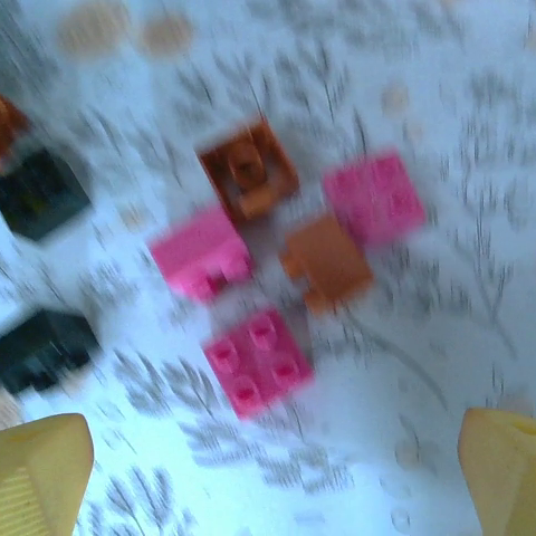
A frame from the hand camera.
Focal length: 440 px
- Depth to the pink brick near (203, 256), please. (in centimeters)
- 15.8 centimeters
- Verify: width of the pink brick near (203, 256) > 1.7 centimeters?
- yes
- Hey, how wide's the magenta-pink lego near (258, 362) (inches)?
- 1.2 inches
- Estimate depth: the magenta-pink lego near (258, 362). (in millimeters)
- 157 millimeters
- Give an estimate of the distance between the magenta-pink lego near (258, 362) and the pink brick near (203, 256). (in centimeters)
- 4.3 centimeters
